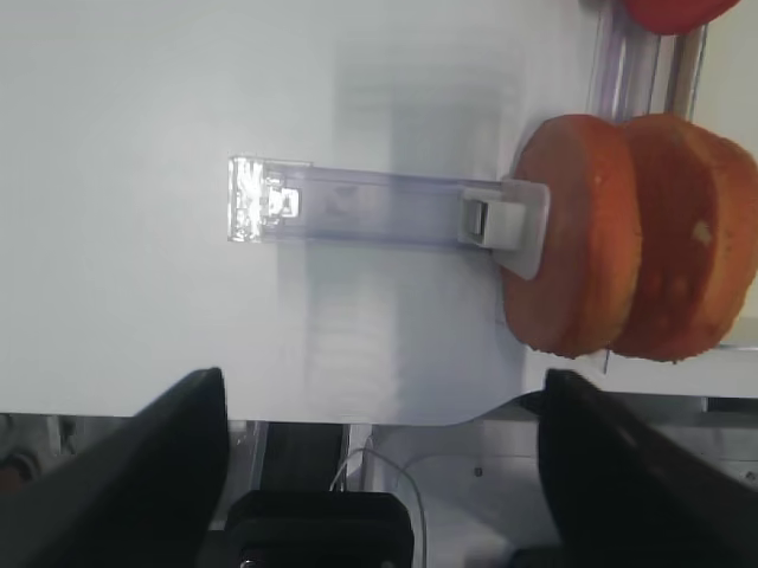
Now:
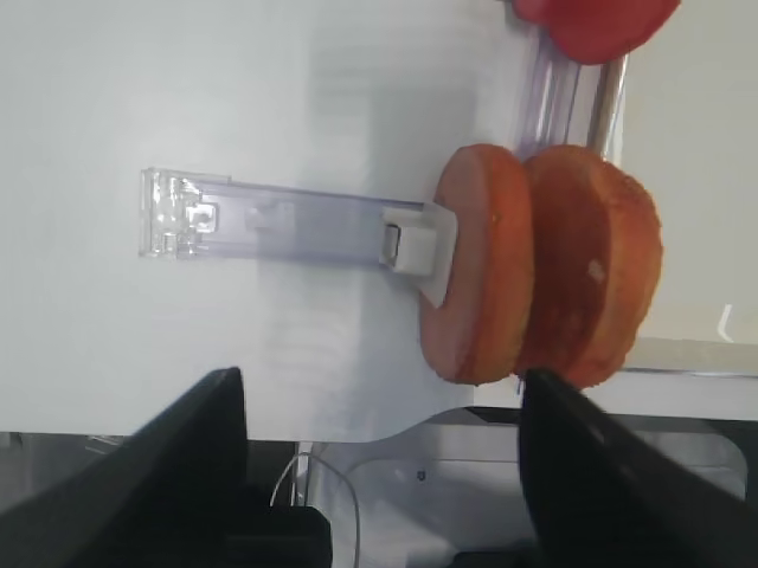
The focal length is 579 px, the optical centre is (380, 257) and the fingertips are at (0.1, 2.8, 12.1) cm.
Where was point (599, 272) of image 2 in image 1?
[706, 234]
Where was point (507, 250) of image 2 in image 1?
[612, 211]
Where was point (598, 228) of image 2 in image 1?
[701, 191]
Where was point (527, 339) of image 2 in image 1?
[635, 302]
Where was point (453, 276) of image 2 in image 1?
[546, 246]
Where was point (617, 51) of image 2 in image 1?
[707, 14]
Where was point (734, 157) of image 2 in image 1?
out of view
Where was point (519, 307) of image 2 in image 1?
[628, 267]
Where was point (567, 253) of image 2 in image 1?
[666, 220]
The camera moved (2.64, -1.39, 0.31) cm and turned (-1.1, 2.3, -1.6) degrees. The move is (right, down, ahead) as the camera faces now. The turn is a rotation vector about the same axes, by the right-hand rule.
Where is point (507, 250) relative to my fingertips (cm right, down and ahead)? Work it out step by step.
In image 1: (612, 211)
Lens distortion: small
Without the rotation = (612, 211) rotated by (1.1, -2.3, 1.6) degrees = (587, 207)
Shift in x = 587 - 507 = 80 px
Pixels from centre = 587 - 380 = 207 px
Depth = (focal length * move right - pixels from centre * move ahead) / shift = (579 * 2.64 - 207 * 0.31) / 80 = (1528.56 - 64.17) / 80 = 1464.39 / 80 = 18.3 cm
Right of the camera = (x - centre x) * depth / focal length = (507 - 380) * 18.3 / 579 = 4.0 cm
Down from the camera = (y - centre y) * depth / focal length = (250 - 257) * 18.3 / 579 = -0.2 cm
From the fingertips = (right, down, depth) - fingertips = (4.0, -0.2, 18.3) - (0.1, 2.8, 12.1) = (3.9, -3.0, 6.2) cm
Would closing now pinch that exact spot? no
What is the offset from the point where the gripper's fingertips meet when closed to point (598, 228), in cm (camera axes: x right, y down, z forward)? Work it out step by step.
In image 1: (701, 191)
Lens distortion: small
Without the rotation = (701, 191) rotated by (1.1, -2.3, 1.6) degrees = (674, 190)
Shift in x = 674 - 598 = 76 px
Pixels from centre = 674 - 380 = 294 px
Depth = (focal length * move right - pixels from centre * move ahead) / shift = (579 * 2.64 - 294 * 0.31) / 76 = (1528.56 - 91.14) / 76 = 1437.42 / 76 = 18.9 cm
Right of the camera = (x - centre x) * depth / focal length = (598 - 380) * 18.9 / 579 = 7.1 cm
Down from the camera = (y - centre y) * depth / focal length = (228 - 257) * 18.9 / 579 = -0.9 cm
From the fingertips = (right, down, depth) - fingertips = (7.1, -0.9, 18.9) - (0.1, 2.8, 12.1) = (7.0, -3.7, 6.8) cm
Would closing now pinch that exact spot? no
